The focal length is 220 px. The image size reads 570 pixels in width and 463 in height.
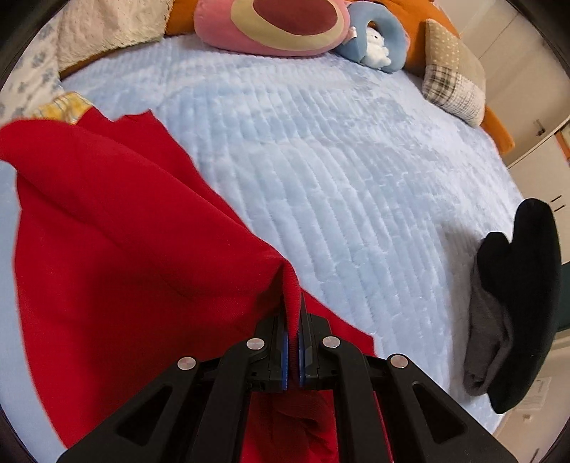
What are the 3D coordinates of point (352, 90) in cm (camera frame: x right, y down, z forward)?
(12.4, -29.2, 32.4)

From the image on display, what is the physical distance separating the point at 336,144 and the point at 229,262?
0.637 feet

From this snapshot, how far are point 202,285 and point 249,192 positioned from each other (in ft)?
0.308

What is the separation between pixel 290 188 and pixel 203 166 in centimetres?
8.5

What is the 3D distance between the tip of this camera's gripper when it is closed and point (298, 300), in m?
0.032

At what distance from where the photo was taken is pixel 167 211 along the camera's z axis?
0.121 m

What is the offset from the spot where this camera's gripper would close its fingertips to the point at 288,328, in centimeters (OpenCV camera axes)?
(0.1, 0.0, -4.2)

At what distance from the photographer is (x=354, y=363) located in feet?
0.201

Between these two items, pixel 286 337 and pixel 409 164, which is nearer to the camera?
pixel 286 337

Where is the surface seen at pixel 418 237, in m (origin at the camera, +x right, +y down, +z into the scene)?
(0.144, -0.009, 0.208)

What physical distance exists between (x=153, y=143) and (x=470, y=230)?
16.52 inches

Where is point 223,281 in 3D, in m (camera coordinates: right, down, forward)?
(-0.037, 0.021, 0.123)

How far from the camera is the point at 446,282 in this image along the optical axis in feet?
0.656

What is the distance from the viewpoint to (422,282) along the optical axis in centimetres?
19.0

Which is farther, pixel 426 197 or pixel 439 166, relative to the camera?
pixel 439 166

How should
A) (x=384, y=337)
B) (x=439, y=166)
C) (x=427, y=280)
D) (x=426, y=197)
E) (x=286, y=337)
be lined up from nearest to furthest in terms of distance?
(x=286, y=337), (x=384, y=337), (x=427, y=280), (x=426, y=197), (x=439, y=166)

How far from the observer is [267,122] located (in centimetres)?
22.6

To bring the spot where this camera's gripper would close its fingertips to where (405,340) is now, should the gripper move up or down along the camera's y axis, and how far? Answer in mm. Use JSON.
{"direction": "down", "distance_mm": 53}

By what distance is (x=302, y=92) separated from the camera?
10.76 inches

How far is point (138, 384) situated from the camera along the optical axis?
88 mm

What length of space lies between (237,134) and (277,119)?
0.192 ft

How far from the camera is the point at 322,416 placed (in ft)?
0.293

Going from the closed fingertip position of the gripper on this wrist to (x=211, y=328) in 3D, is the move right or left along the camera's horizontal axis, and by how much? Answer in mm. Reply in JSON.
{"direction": "left", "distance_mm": 43}

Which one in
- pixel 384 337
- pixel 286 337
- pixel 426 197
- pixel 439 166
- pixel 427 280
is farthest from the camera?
pixel 439 166

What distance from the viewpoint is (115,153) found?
124 mm

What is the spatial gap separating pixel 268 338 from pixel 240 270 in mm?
55

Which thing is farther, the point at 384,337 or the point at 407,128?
the point at 407,128
